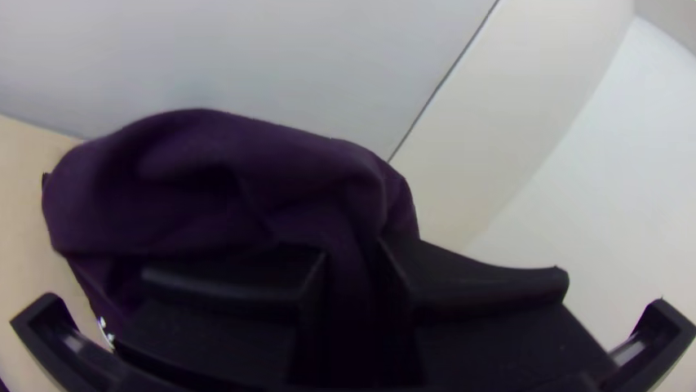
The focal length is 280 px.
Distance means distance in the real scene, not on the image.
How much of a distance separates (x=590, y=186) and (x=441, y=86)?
998 millimetres

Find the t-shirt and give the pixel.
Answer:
(219,182)

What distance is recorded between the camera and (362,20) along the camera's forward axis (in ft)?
1.147

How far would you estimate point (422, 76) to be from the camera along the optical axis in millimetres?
473

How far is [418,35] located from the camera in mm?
401

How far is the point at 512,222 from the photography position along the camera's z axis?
1.197 metres

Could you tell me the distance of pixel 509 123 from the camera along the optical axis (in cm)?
70.3

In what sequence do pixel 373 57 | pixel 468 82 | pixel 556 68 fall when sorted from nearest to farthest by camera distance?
pixel 373 57 → pixel 468 82 → pixel 556 68

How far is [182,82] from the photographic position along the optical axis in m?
0.314

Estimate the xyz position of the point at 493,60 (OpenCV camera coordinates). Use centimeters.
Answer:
(31.7, -28.4, 49.7)

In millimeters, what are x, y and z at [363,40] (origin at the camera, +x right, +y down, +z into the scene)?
(22, -233, 376)

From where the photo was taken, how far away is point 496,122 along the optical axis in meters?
0.671

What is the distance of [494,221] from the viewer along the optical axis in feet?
4.144

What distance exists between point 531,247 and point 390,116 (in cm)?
107.5

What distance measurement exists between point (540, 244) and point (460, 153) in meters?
0.800

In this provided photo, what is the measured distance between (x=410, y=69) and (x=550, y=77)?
54.4 centimetres

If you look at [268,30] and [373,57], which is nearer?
[268,30]

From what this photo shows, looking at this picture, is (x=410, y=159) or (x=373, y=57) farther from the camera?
(x=410, y=159)
